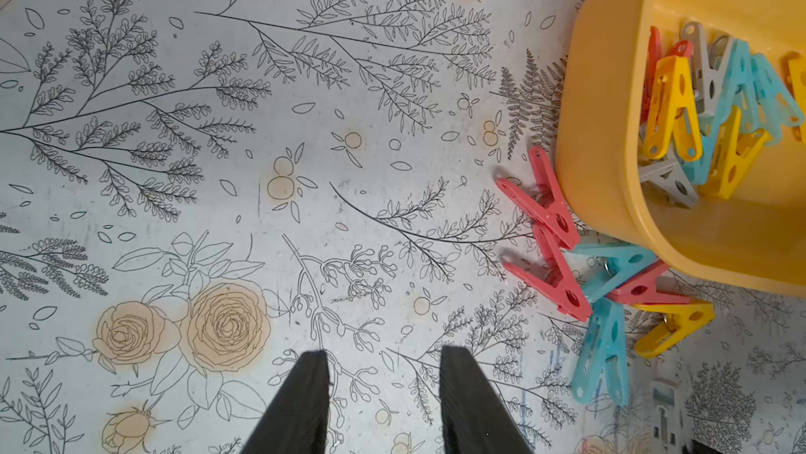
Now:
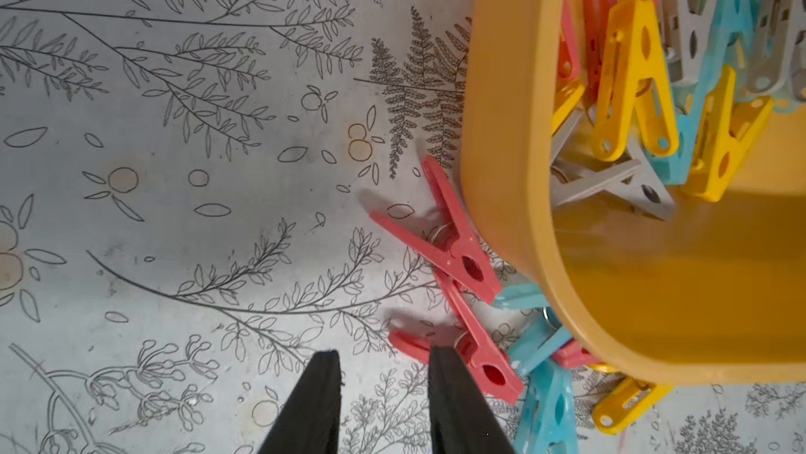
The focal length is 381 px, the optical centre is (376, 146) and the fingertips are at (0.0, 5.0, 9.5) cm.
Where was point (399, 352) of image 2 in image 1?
[506, 279]
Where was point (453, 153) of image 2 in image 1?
[548, 147]
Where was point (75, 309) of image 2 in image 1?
[320, 218]
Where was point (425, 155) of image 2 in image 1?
[530, 146]
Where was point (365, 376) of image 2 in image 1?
[484, 291]
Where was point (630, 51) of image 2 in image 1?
[672, 89]
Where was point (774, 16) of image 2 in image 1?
[768, 75]
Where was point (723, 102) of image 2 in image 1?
[732, 131]
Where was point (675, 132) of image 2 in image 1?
[699, 145]
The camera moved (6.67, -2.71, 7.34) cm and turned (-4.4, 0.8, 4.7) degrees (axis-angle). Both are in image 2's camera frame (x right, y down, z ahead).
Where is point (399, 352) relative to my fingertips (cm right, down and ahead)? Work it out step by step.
In image 1: (506, 279)
Lens distortion: small
With the camera's turn undone = (506, 279) rotated by (4.4, -0.8, -4.7) degrees = (506, 236)
Shift in y = 236 - 352 = -116 px
Pixels from centre = 236 - 146 = 90 px
Depth = (focal length × move down - pixels from centre × move ahead) / shift = (381 × (-2.71) - 90 × 7.34) / (-116) = (-1032.51 - 660.6) / (-116) = -1693.11 / (-116) = 14.6 cm
Right of the camera ≈ 0.9 cm
Down from the camera ≈ 7.4 cm
Offset = (right, down, depth) - fingertips = (0.9, 7.4, 14.6) - (0.0, 5.0, 9.5) = (0.9, 2.4, 5.1) cm
Between the fingers? no
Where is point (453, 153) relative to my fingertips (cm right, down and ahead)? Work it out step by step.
In image 1: (548, 147)
Lens distortion: small
With the camera's turn undone = (548, 147) rotated by (4.4, -0.8, -4.7) degrees = (541, 104)
Shift in x = 541 - 453 = 88 px
Pixels from centre = 541 - 376 = 165 px
Depth = (focal length × move right - pixels from centre × move ahead) / shift = (381 × 6.67 - 165 × 7.34) / 88 = (2541.27 - 1211.1) / 88 = 1330.17 / 88 = 15.1 cm
Right of the camera = (x - centre x) × depth / focal length = (453 - 376) × 15.1 / 381 = 3.1 cm
Down from the camera = (y - centre y) × depth / focal length = (153 - 146) × 15.1 / 381 = 0.3 cm
Offset = (right, down, depth) - fingertips = (3.1, 0.3, 15.1) - (0.0, 5.0, 9.5) = (3.1, -4.7, 5.6) cm
Between the fingers? no
